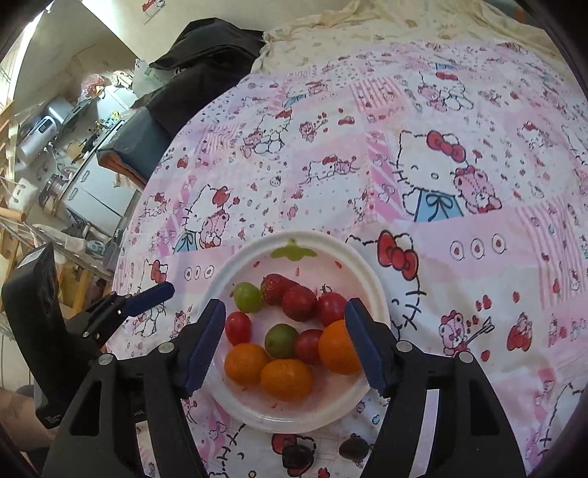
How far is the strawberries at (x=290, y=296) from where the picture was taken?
Approximately 19.3 cm.
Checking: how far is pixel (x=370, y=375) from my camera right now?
Looks like 7.5 cm.
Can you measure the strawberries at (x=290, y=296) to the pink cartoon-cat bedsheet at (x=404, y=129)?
It's about 24.9 cm.
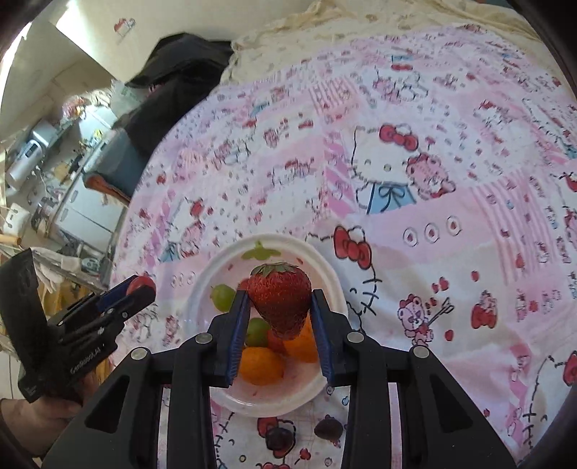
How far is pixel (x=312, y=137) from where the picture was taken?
Approximately 30.4 cm.
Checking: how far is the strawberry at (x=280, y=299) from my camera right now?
Looks like 11.1 cm.
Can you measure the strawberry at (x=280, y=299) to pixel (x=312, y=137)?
It's about 27.0 cm.
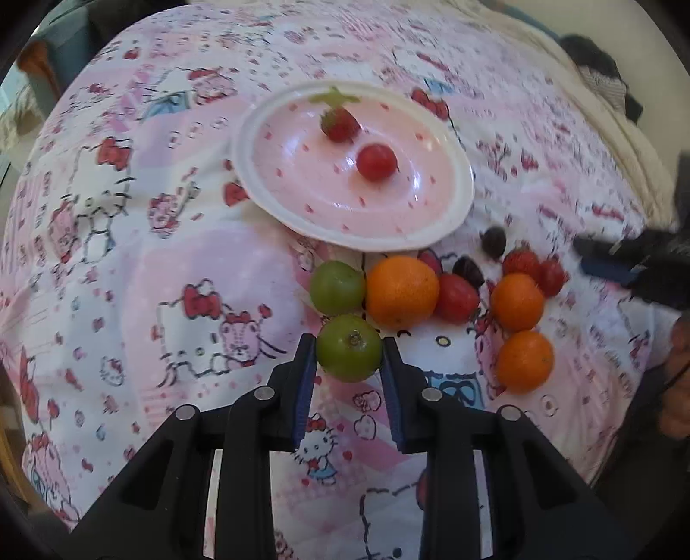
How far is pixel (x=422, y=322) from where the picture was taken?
Approximately 15.2 cm.
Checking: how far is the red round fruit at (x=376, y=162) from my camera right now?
Looks like 18.8 cm.
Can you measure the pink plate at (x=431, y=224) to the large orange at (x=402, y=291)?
It's about 7.2 cm.
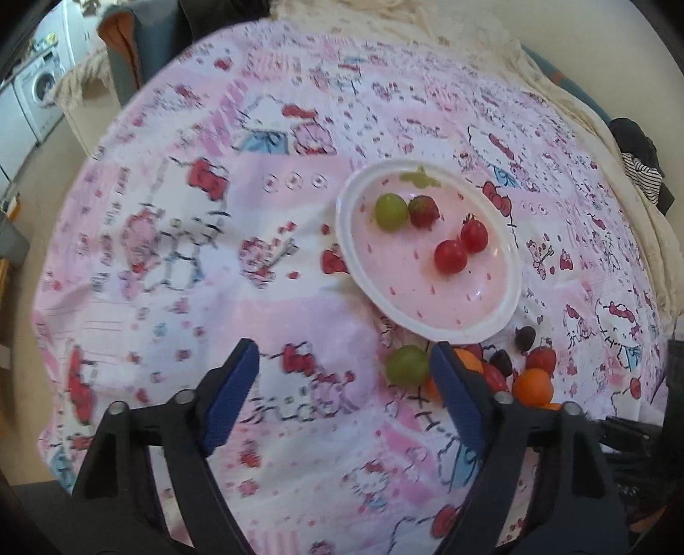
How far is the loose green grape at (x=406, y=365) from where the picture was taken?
Approximately 16.7 cm.
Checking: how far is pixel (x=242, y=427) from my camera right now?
Looks like 13.8 cm.
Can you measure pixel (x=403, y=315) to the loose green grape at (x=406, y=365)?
It's about 3.8 cm.
